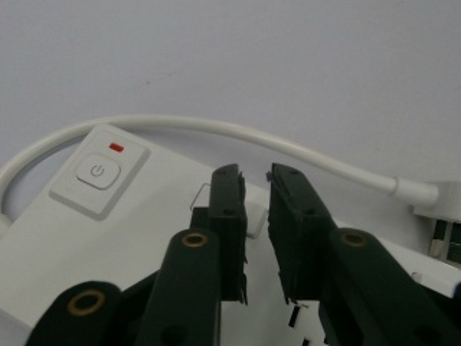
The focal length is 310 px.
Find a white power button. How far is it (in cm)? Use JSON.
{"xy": [97, 172], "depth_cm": 13.3}
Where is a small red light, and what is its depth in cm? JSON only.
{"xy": [114, 146], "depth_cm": 14.1}
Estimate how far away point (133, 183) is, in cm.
13.4
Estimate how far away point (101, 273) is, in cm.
11.6
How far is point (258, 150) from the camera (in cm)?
17.3
